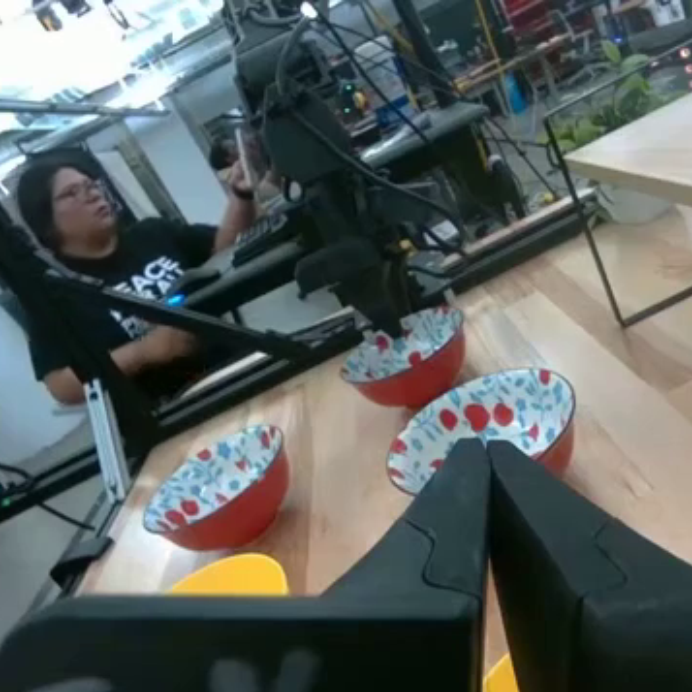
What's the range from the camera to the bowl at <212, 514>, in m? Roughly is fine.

0.43 metres

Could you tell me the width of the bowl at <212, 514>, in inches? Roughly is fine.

4 inches

